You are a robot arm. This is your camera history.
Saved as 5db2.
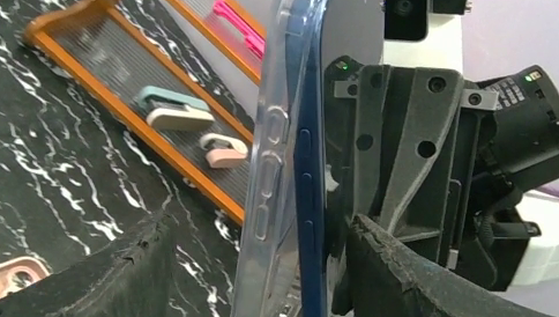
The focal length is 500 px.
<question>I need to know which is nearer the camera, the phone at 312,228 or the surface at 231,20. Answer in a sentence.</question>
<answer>Measured from the camera, the closer of the phone at 312,228 and the surface at 231,20 is the phone at 312,228.</answer>
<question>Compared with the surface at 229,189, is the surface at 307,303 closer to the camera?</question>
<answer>Yes.</answer>
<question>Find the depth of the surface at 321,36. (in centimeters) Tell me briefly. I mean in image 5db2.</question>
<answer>The depth at the surface at 321,36 is 11.4 centimetres.</answer>
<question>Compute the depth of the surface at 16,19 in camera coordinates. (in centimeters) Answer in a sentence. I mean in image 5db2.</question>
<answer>The surface at 16,19 has a depth from the camera of 60.9 centimetres.</answer>
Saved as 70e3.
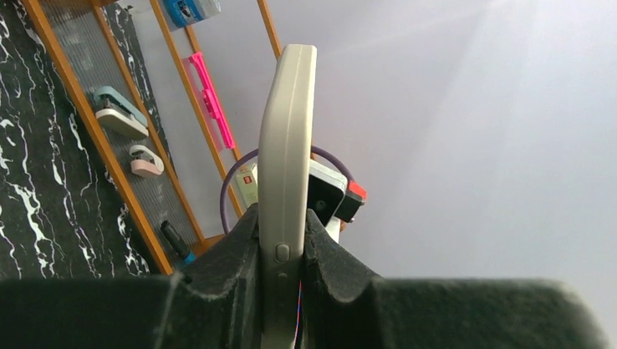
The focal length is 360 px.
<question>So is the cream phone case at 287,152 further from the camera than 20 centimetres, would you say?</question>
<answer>No.</answer>
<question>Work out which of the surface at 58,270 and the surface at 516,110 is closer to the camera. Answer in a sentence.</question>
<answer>Of the surface at 58,270 and the surface at 516,110, the one in front from the camera's view is the surface at 58,270.</answer>
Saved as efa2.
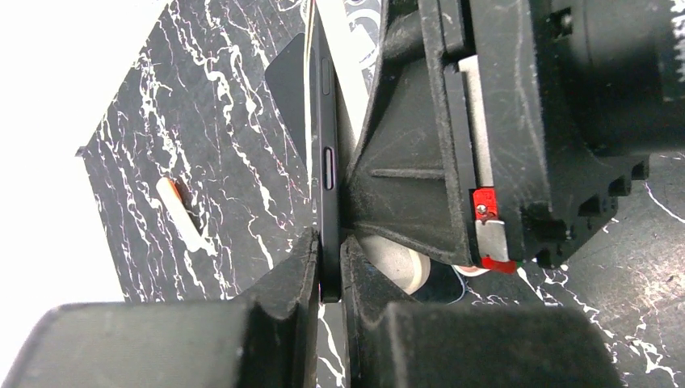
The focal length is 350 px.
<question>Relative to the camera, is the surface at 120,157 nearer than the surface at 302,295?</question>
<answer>No.</answer>
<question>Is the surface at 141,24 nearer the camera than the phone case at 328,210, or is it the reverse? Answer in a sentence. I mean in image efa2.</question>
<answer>Between the surface at 141,24 and the phone case at 328,210, the one that comes first in depth is the phone case at 328,210.</answer>
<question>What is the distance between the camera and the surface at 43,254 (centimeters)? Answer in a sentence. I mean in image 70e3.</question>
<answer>In camera coordinates, the surface at 43,254 has a depth of 36.1 centimetres.</answer>
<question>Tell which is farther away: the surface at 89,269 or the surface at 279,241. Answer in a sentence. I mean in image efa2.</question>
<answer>When the surface at 89,269 and the surface at 279,241 are compared by camera distance, the farther is the surface at 89,269.</answer>
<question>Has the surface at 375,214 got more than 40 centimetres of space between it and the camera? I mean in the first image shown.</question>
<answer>No.</answer>
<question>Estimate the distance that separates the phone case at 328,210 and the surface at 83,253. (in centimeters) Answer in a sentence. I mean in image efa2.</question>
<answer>The estimated distance from the surface at 83,253 to the phone case at 328,210 is 67.6 centimetres.</answer>
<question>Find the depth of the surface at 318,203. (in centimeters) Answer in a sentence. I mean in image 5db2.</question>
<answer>The surface at 318,203 appears at a camera distance of 13.3 centimetres.</answer>
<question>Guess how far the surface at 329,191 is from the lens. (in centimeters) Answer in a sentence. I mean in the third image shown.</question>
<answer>Relative to the camera, the surface at 329,191 sits at a depth of 13.3 centimetres.</answer>
